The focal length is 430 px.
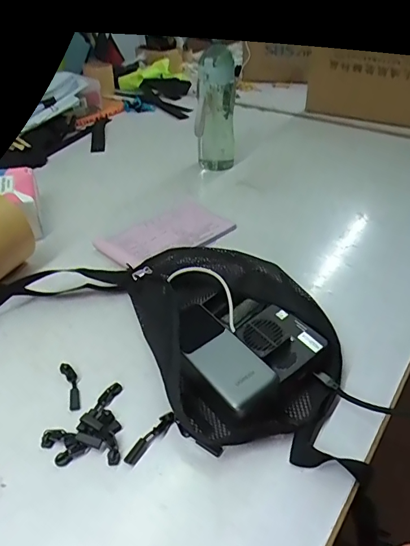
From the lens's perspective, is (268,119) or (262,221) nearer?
(262,221)

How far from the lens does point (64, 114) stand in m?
0.94

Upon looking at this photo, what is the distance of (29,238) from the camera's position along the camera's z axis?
55.5 cm

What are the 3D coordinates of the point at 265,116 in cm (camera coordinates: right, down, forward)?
(14.7, -38.0, 103.5)

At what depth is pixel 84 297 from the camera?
1.750 feet

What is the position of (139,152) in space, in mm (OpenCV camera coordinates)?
(-146, -270, 951)

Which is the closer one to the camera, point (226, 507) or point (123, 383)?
point (226, 507)

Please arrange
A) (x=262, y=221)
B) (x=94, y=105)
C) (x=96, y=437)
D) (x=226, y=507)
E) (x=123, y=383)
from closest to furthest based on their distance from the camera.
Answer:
(x=226, y=507) → (x=96, y=437) → (x=123, y=383) → (x=262, y=221) → (x=94, y=105)

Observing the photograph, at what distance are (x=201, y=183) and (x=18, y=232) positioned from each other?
1.199ft

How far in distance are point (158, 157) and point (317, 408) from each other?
2.260 feet

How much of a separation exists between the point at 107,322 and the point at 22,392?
118 mm

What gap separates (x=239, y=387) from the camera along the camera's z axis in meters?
0.37

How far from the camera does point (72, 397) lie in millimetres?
420

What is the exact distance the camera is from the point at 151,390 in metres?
0.43

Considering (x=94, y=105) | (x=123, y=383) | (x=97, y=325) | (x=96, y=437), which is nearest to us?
(x=96, y=437)

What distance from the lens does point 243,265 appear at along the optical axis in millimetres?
536

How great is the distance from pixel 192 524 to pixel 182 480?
36mm

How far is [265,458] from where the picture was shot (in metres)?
0.37

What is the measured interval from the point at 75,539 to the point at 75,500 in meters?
0.03

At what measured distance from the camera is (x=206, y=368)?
38.8 cm

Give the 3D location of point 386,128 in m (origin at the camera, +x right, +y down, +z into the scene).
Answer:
(0.421, -0.334, 0.990)

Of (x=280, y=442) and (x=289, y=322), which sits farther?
(x=289, y=322)

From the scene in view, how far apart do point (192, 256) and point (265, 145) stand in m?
0.65
